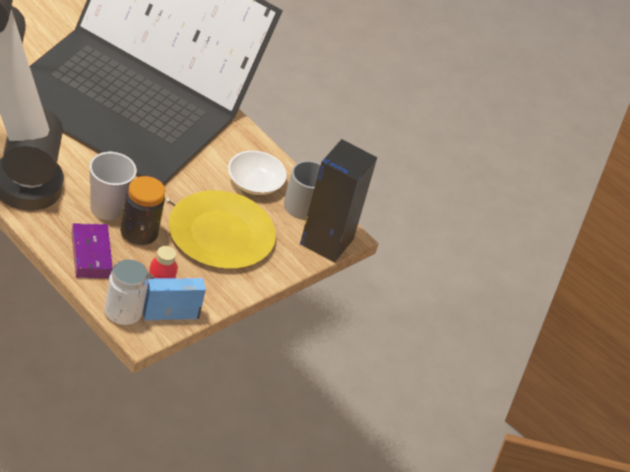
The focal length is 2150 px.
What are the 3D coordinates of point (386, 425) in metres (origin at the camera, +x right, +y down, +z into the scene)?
(0.145, 0.384, 4.352)

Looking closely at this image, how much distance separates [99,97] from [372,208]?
1102 mm

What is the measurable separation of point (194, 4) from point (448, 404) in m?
1.071

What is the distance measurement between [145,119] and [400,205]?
1124 mm

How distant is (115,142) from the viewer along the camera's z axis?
3.758m

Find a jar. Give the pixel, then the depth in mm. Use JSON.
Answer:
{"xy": [126, 292], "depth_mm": 3421}

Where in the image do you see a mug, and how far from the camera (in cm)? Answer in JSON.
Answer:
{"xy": [301, 189], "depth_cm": 368.0}

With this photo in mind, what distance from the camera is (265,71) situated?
16.554 ft

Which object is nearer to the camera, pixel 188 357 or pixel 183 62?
pixel 183 62

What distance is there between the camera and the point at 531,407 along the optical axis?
4.341 m

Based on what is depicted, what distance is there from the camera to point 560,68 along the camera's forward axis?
17.259ft

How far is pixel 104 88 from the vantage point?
384.9 cm

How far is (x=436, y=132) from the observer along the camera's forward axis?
5.009m

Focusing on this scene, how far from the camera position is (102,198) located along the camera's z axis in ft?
11.790

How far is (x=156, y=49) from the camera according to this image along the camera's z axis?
3895 millimetres

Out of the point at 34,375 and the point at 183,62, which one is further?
the point at 34,375

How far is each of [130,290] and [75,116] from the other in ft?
1.597

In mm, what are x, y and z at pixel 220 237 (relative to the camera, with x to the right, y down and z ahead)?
(-162, 3, 3655)

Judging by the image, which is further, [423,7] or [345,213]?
[423,7]
